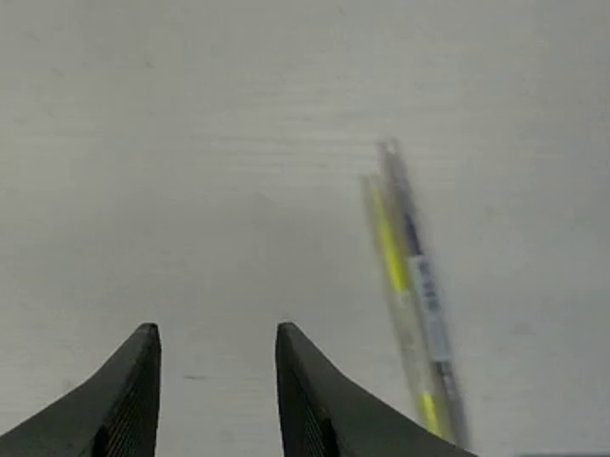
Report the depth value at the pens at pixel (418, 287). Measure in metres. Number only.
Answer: 0.309
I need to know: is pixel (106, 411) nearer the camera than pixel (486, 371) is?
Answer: Yes.
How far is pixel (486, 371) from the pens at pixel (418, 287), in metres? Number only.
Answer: 0.049
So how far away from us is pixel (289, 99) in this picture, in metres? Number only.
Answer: 0.301
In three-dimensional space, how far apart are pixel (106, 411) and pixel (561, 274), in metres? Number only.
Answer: 0.260
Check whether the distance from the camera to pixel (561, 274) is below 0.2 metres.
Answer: No.
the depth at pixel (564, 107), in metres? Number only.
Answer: 0.304
